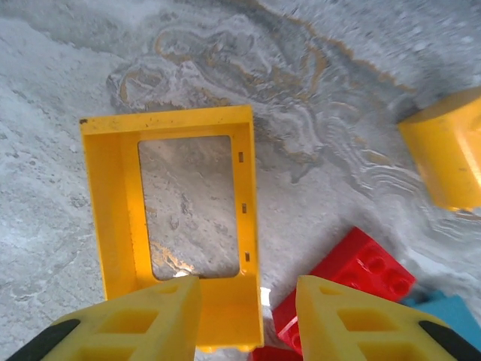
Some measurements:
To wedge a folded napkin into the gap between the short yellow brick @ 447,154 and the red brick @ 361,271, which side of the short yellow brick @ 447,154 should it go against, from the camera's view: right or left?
Left
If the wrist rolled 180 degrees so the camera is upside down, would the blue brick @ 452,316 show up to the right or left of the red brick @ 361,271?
Left
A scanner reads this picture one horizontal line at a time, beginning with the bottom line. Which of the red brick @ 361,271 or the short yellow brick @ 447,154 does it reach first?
The red brick
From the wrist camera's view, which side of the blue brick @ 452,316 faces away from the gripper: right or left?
Right
